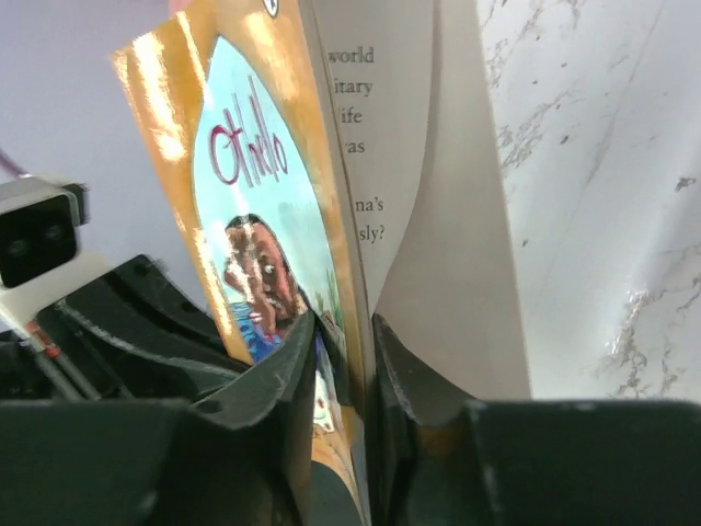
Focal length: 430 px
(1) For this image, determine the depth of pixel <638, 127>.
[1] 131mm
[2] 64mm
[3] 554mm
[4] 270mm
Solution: 4
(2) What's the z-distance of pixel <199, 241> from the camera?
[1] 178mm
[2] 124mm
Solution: 1
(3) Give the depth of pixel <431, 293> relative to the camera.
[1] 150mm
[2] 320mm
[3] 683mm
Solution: 1
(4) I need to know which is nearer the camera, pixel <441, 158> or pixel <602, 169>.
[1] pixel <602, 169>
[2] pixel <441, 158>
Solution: 2
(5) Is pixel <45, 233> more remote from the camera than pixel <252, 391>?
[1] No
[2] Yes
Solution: 2
